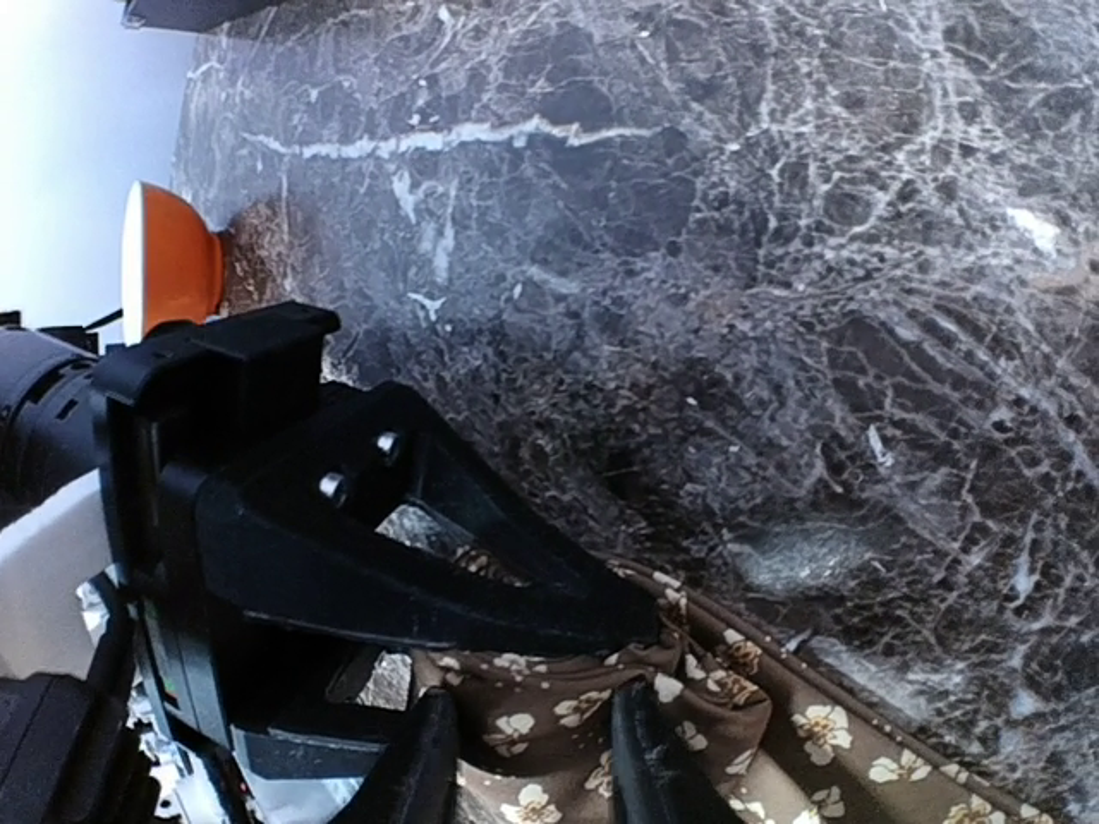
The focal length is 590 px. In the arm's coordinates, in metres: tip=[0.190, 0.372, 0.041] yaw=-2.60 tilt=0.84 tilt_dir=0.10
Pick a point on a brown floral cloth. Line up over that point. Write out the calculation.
Brown floral cloth: pixel (795, 754)
Where the gripper would land: (535, 711)
Offset right in the picture ~ 0.040 m
Offset up in the picture ~ -0.008 m
Picture right, in the arm's axes = (cos(yaw), sin(yaw)) = (cos(-2.60), sin(-2.60)) = (-0.857, -0.516)
Picture up, in the arm's axes = (-sin(yaw), cos(yaw)) = (0.516, -0.857)
Move = offset right * picture right + offset up * picture up = 0.040 * (-0.857, -0.516) + (-0.008) * (0.516, -0.857) = (-0.038, -0.014) m
Target = tip + move = (0.190, 0.372) + (-0.038, -0.014) = (0.152, 0.358) m
Distance to move = sqrt((-0.038)**2 + (-0.014)**2) = 0.040 m
Lined up to begin with (within 0.02 m)? 0.040 >= 0.02, so no
